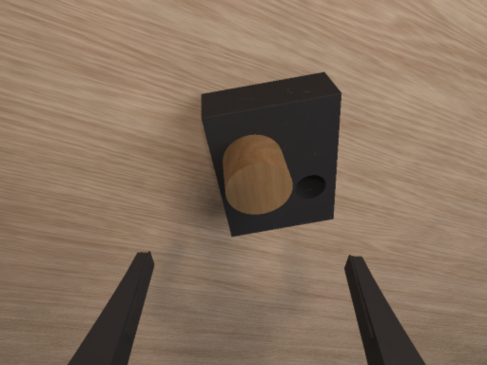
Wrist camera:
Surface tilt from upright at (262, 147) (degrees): 0°
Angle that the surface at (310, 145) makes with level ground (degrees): 0°
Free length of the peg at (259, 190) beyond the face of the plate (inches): 1 in
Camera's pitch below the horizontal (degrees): 50°
